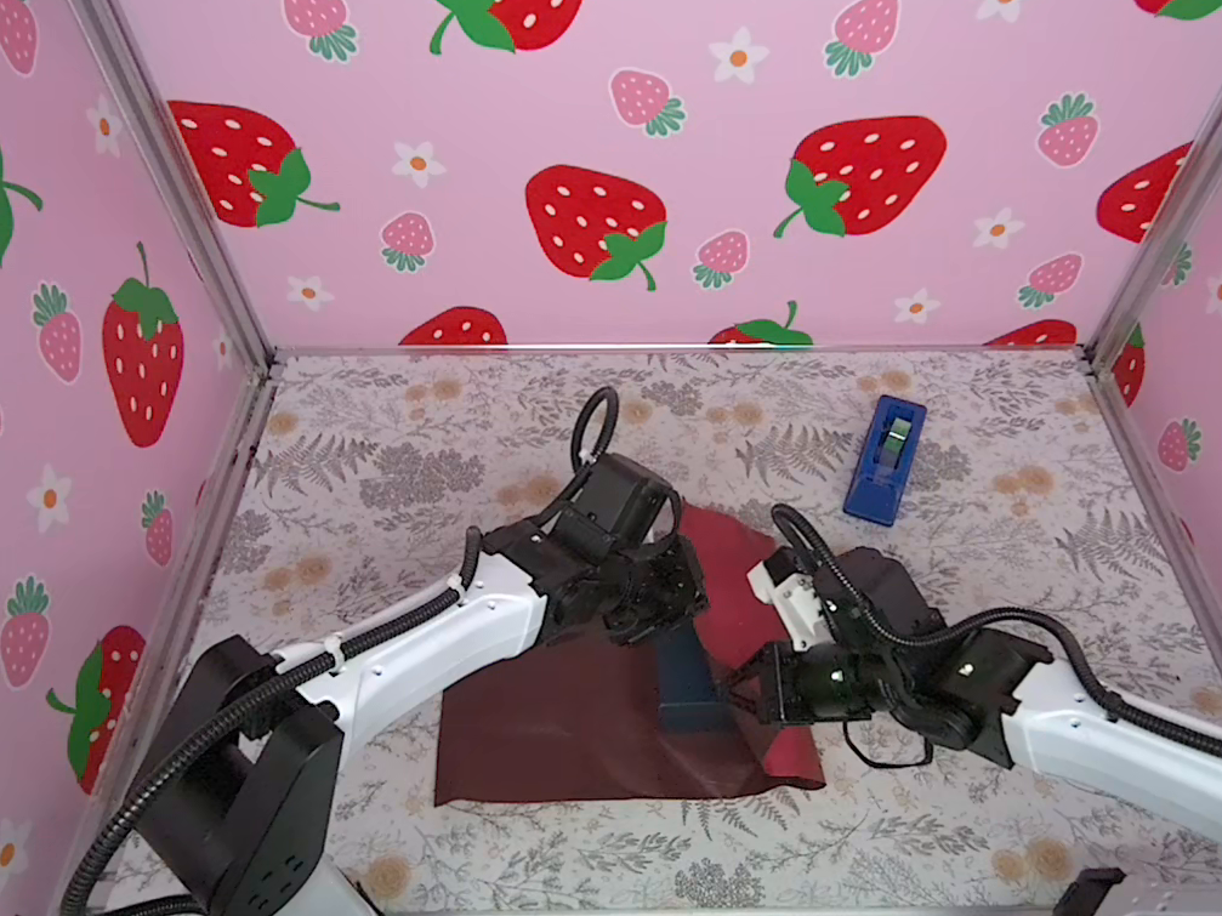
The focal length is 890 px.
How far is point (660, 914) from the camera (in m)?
0.81
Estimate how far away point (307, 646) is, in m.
0.49
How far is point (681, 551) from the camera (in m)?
0.77
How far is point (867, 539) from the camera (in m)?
1.05
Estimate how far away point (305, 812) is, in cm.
45.4
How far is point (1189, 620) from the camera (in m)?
0.98
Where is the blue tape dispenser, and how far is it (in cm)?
(879, 479), 102.0 cm
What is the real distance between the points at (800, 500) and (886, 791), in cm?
35.4
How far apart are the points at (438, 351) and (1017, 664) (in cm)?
90.1
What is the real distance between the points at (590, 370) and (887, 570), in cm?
66.3
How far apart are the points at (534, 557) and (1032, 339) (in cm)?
94.9
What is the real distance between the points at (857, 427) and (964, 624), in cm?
54.2
